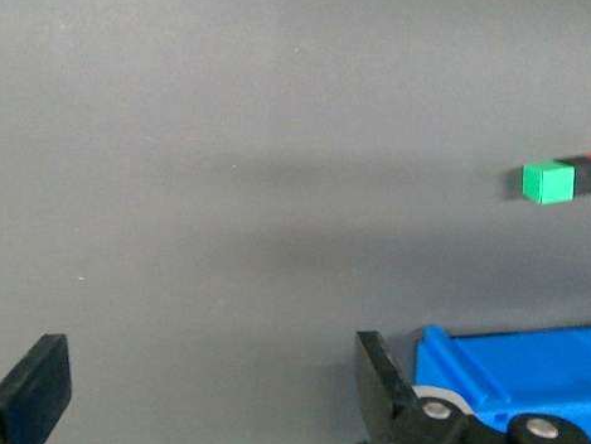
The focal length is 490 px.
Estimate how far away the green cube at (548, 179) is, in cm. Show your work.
True size ≈ 4.6 cm
Endpoints: (548, 162), (548, 203)
Apparent size = 203 − 162 = 41 px
Depth = focal length × true size ÷ apparent size = 490 × 4.6 ÷ 41 = 55.0 cm
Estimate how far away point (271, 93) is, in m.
0.51
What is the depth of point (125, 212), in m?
0.52
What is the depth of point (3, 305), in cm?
53.9
